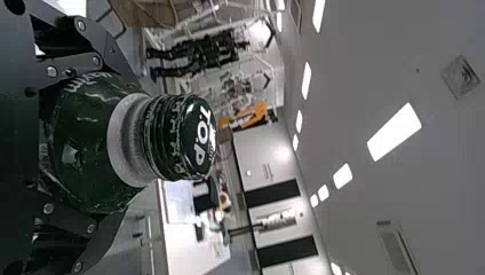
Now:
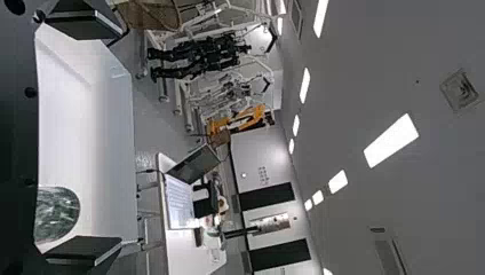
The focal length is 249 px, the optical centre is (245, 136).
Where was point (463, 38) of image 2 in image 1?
[464, 23]
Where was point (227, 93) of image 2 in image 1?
[228, 90]
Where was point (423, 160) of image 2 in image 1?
[427, 150]
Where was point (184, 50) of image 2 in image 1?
[183, 49]
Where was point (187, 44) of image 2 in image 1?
[185, 42]
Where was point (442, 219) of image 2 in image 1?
[448, 209]
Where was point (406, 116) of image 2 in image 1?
[408, 105]
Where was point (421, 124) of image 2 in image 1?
[423, 113]
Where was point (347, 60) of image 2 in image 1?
[347, 52]
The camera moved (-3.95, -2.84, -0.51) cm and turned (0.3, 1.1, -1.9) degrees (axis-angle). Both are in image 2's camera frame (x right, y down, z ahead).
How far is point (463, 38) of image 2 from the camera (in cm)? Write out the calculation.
Match in image 1: (464, 23)
Lens distortion: small
With the camera's turn undone = (464, 23) rotated by (-0.3, -1.1, 1.9) degrees = (459, 34)
Shift in x = 459 - 463 = -4 px, too small to triangulate
Depth by eye: about 172.8 cm
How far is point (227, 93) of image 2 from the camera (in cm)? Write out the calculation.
Match in image 1: (228, 90)
Lens distortion: small
With the camera's turn undone = (228, 90) rotated by (-0.3, -1.1, 1.9) degrees = (225, 91)
Shift in x = 225 - 227 = -2 px, too small to triangulate
Depth by eye: about 452.8 cm
